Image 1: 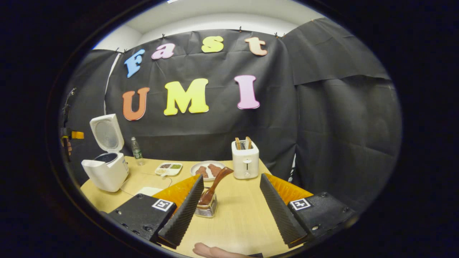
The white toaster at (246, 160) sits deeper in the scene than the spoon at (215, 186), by 173 millimeters.
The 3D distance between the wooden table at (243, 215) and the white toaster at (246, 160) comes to 279 millimeters.
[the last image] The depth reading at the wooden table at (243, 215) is 291 millimeters.
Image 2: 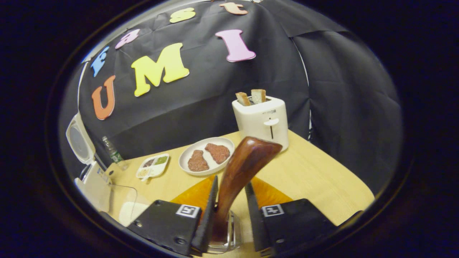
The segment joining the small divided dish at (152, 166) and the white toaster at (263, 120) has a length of 482 millimeters.
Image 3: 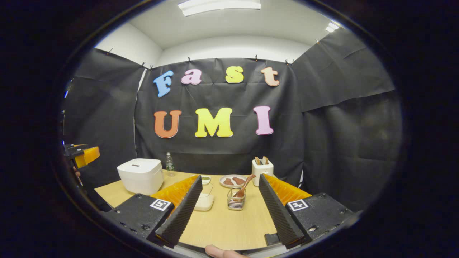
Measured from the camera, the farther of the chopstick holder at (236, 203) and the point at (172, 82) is the point at (172, 82).
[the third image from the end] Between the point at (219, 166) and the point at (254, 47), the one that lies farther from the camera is the point at (254, 47).
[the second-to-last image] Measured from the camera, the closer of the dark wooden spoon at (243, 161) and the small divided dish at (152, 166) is the dark wooden spoon.
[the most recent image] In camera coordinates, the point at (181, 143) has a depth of 1017 millimeters.
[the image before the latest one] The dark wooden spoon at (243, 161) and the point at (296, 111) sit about 812 millimeters from each other.
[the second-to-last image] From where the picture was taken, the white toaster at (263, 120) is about 268 millimeters away.
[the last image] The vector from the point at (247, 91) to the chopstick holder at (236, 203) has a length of 1116 millimeters.
